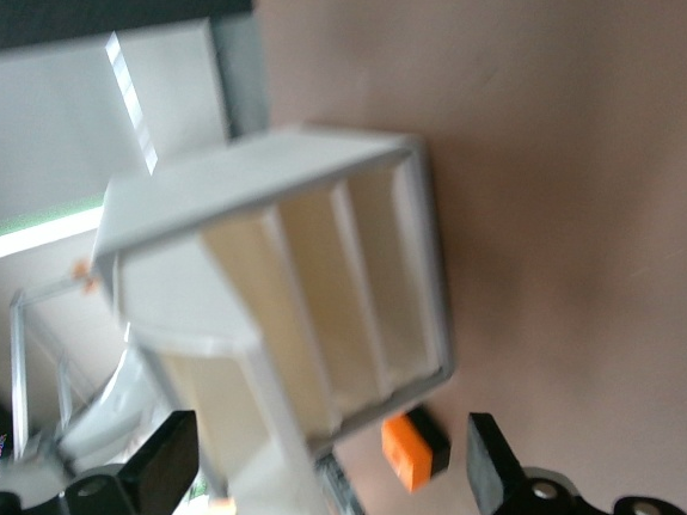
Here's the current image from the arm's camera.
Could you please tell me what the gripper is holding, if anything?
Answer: Nothing
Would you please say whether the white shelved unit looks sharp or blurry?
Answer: The white shelved unit looks blurry.
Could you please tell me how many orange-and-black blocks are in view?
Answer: There is one orange-and-black block in view.
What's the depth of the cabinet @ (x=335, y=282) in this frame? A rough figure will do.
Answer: Somewhere near 45 centimeters.
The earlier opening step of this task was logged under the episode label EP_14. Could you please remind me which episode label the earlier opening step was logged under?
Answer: EP_14
